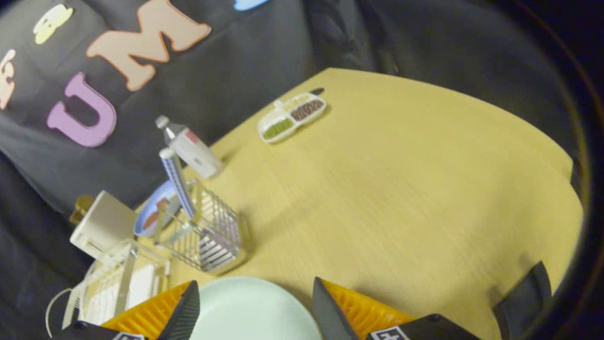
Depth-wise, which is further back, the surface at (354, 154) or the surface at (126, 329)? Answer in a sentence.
I'd go with the surface at (354, 154).

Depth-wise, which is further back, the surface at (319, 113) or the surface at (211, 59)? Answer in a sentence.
I'd go with the surface at (211, 59).

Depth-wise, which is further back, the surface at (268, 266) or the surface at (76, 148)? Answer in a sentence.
I'd go with the surface at (76, 148).

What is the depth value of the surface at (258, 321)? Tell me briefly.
Roughly 17 cm from the viewpoint.

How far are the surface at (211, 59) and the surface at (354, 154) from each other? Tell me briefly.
Just about 63 cm.

